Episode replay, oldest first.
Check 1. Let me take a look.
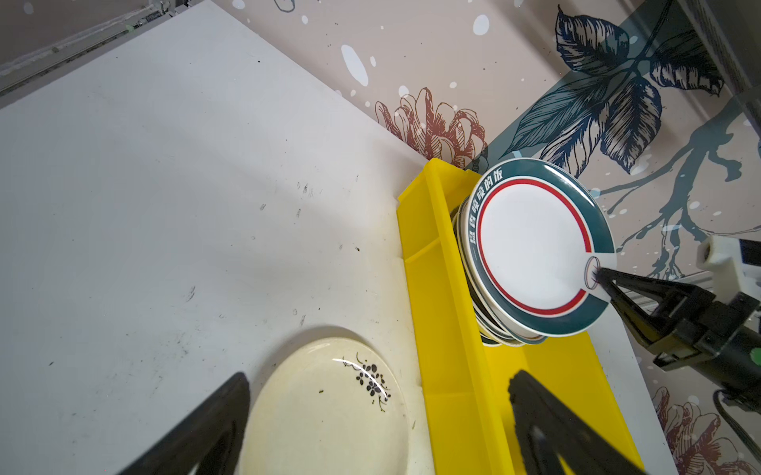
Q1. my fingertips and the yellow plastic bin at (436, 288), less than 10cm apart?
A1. No

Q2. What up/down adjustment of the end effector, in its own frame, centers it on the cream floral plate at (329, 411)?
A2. Down 15.7cm

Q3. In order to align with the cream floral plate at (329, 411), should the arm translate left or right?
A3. Left

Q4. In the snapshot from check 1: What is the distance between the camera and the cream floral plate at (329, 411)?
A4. Approximately 24.3cm

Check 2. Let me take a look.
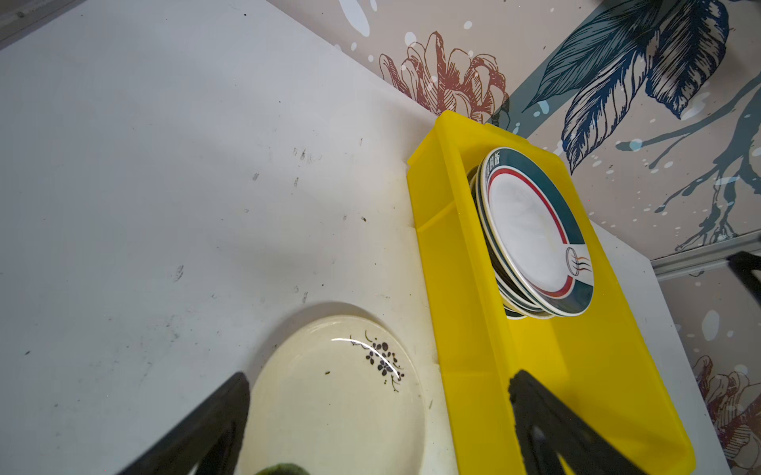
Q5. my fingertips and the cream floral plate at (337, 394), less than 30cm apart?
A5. Yes

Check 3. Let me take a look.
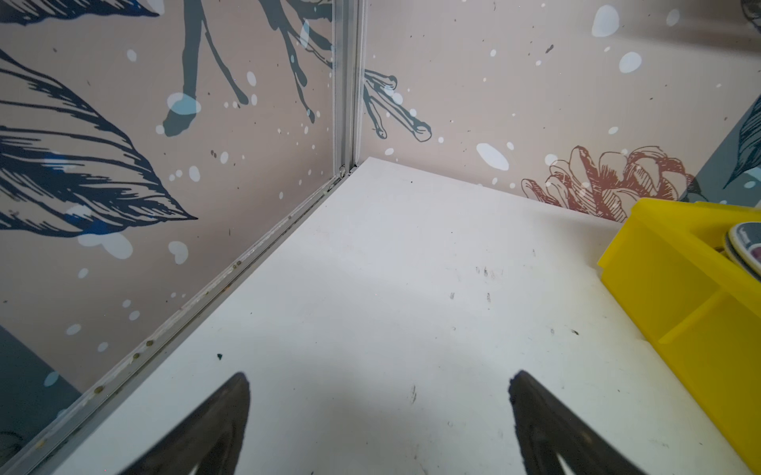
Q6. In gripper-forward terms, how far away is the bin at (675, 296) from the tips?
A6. Approximately 12.3cm

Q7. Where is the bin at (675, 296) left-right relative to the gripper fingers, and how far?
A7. Right 26.6cm

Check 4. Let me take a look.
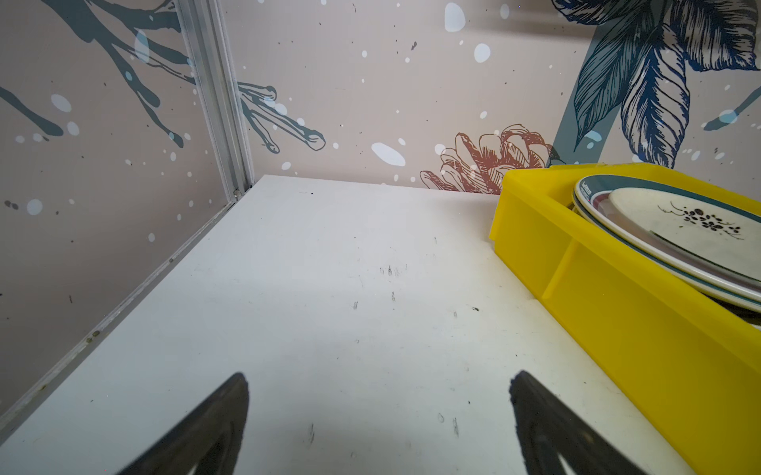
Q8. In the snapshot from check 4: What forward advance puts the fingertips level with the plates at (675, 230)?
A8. Approximately 17.5cm

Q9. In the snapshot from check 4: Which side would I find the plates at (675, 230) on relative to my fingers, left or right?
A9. Right

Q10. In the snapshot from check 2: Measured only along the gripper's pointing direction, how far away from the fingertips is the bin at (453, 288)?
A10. Approximately 15.3cm

